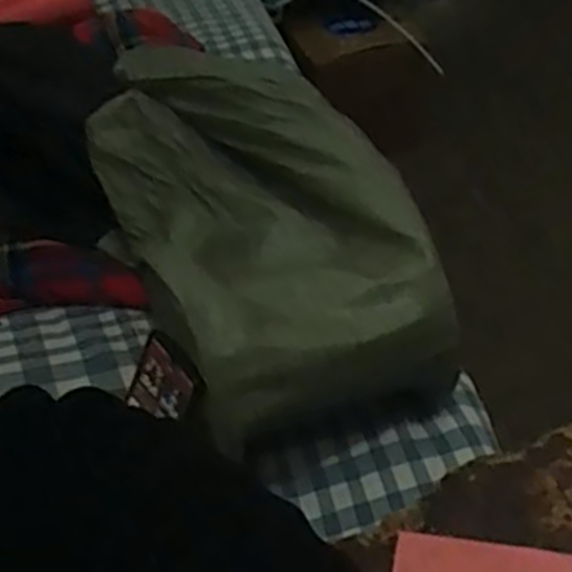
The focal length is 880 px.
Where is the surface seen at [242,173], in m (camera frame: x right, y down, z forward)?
(-0.044, -0.113, 0.908)

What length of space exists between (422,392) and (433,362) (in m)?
0.04

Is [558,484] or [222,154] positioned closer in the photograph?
[558,484]

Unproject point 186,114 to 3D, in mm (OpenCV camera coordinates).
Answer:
(-104, -180, 950)

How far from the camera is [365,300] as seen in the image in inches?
29.67

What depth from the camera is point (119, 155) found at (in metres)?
0.95

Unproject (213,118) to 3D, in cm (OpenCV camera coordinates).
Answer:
(-7.5, -17.3, 93.8)

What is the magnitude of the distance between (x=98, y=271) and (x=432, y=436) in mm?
410

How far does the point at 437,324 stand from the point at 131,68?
0.49 m

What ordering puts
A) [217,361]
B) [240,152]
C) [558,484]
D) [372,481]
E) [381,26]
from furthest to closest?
1. [381,26]
2. [240,152]
3. [372,481]
4. [217,361]
5. [558,484]

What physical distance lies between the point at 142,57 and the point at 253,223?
1.035 feet

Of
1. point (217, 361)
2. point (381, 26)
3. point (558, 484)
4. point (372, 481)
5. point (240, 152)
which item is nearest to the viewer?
point (558, 484)

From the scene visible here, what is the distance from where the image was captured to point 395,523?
56.1 centimetres

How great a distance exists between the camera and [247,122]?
3.020ft

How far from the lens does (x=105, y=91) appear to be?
1.06 metres

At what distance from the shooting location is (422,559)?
0.53m

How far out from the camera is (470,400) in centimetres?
86.1

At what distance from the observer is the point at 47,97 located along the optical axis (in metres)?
1.14

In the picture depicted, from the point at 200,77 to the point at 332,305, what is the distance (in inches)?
13.02

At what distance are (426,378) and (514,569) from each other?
289 millimetres

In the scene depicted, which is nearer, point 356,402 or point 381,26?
point 356,402

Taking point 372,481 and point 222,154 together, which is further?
point 222,154

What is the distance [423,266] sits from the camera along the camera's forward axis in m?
0.76
